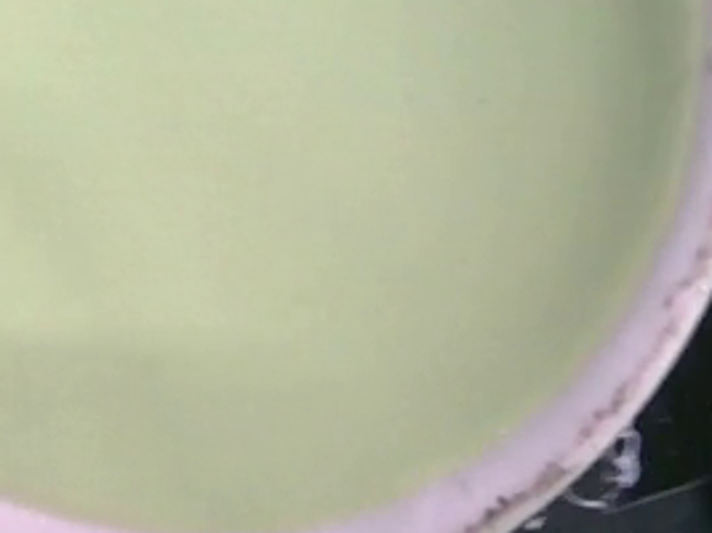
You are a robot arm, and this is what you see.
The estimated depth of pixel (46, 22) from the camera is 0.068 m.
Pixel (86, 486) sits 0.068 m from the camera.
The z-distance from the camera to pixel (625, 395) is 0.077 m.
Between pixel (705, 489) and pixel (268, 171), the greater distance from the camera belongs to pixel (705, 489).
